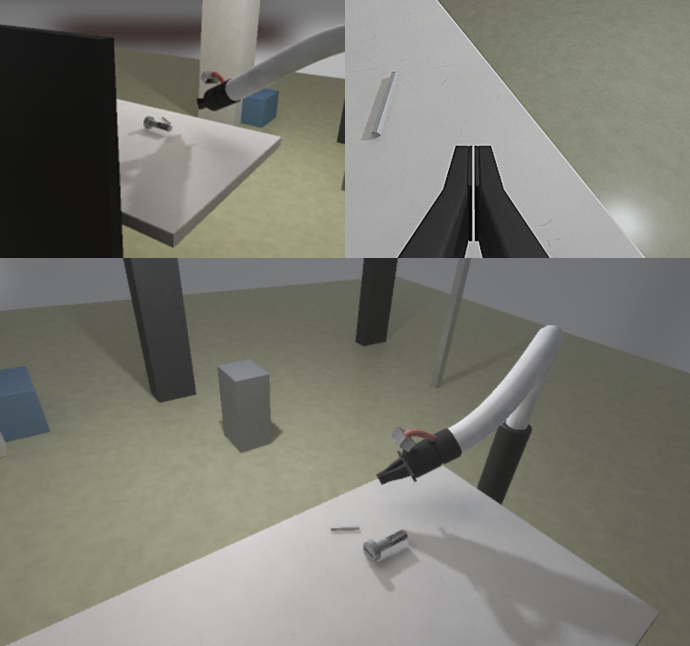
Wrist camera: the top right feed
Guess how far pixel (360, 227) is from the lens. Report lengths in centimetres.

around 12.6 centimetres

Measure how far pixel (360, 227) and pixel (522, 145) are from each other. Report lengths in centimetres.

around 10.7 centimetres

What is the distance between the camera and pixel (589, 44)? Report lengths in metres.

around 1.315 metres

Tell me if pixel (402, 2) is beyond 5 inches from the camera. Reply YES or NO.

YES

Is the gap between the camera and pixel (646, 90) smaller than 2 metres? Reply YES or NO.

YES

